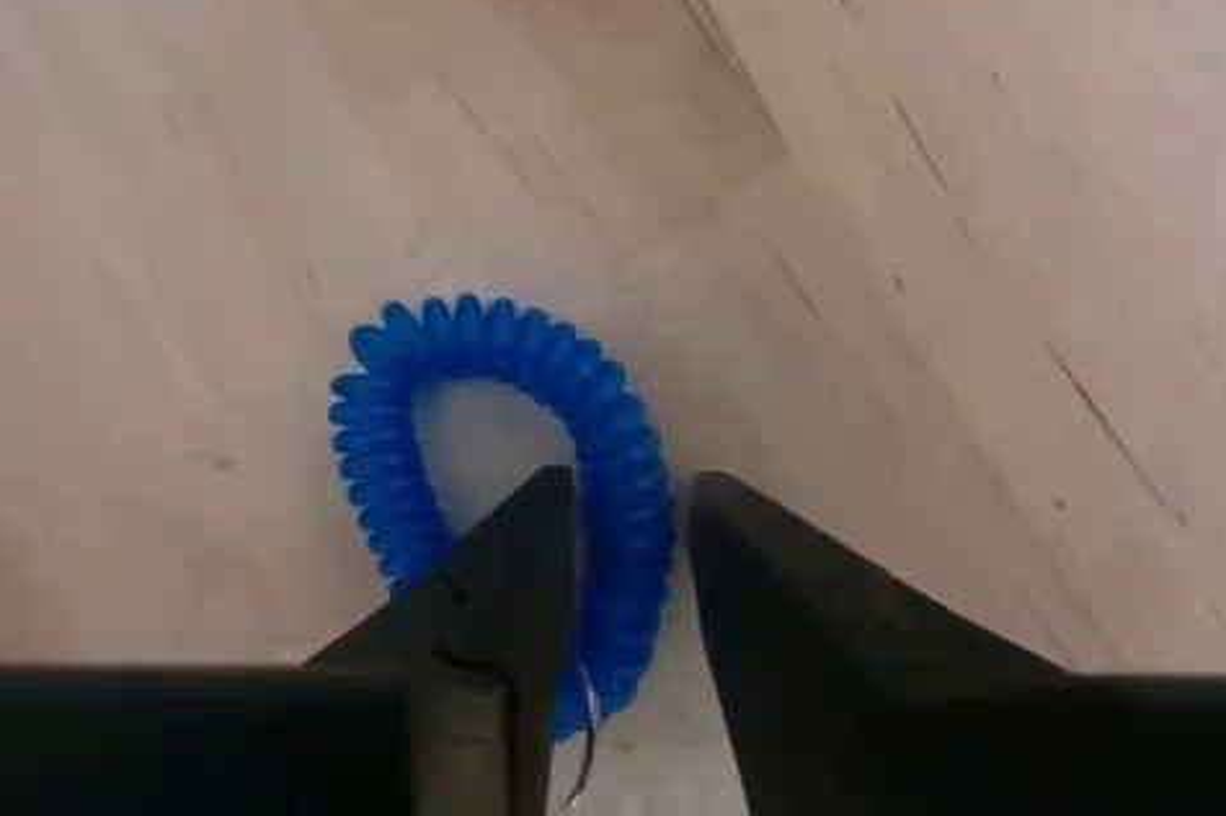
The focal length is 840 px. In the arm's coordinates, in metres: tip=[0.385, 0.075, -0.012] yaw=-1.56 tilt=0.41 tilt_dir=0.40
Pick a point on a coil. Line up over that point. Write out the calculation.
Coil: at (628, 564)
Going straight down, the gripper lands at: (649, 498)
Error right in the image: about -0.002 m
Error up in the image: about -0.007 m
Image right, in the arm's axes = (cos(yaw), sin(yaw)) = (cos(-1.56), sin(-1.56)) = (0.011, -1.000)
Image up, in the arm's axes = (-sin(yaw), cos(yaw)) = (1.000, 0.011)
Move = error right * image right + error up * image up = -0.002 * (0.011, -1.000) + (-0.007) * (1.000, 0.011) = (-0.007, 0.002) m
New position = tip + move = (0.385, 0.075) + (-0.007, 0.002) = (0.378, 0.077) m
Distance to move = sqrt((-0.007)^2 + 0.002^2) = 0.007 m
Lined up before moving (within 0.02 m)? 0.007 < 0.02, so yes
